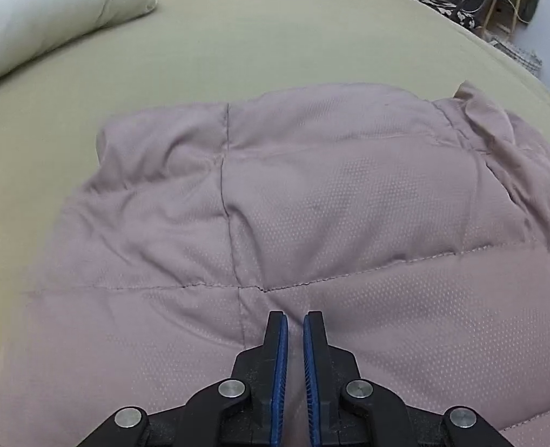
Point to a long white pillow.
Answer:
[7,12]

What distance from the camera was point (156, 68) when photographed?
1.217 feet

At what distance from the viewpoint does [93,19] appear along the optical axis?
0.47 meters

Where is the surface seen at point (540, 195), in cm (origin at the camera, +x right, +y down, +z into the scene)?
(18.3, -2.3, 17.9)

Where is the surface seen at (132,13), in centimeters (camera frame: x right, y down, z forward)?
(-29.6, -42.8, 53.8)

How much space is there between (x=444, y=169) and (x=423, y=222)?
48mm

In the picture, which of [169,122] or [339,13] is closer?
[169,122]

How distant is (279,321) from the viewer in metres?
0.12

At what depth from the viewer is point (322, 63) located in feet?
1.27

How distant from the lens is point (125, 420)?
0.07m

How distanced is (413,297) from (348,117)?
12.8 cm

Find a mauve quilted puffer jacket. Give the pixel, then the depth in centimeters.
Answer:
(357, 227), 16.5 centimeters

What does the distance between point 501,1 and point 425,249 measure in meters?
2.21

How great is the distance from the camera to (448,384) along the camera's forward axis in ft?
0.39

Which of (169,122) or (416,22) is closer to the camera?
(169,122)

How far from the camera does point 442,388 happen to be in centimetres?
11.9

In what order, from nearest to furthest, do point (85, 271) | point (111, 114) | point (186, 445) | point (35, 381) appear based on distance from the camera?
point (186, 445) → point (35, 381) → point (85, 271) → point (111, 114)

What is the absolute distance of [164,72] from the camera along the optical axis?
0.36 m

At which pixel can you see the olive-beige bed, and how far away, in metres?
(278, 39), 0.441 metres

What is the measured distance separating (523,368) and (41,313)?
0.845 feet
